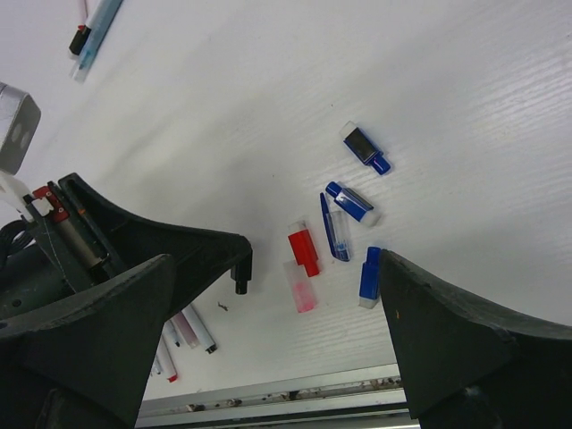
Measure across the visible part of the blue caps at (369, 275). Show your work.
Real span ~ 4.0 cm
Endpoints: (368, 307), (371, 247)
Span in pixels = sqrt((371 - 368)**2 + (307 - 247)**2) = 60 px
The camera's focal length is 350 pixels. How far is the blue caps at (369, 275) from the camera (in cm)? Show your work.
Depth = focal length * real span / span in pixels = 350 * 4.0 / 60 = 23.3 cm
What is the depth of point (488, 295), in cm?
20.7
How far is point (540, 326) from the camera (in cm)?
7.2
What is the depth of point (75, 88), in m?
0.392
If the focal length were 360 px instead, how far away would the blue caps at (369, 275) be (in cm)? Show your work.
Depth = focal length * real span / span in pixels = 360 * 4.0 / 60 = 24.0 cm
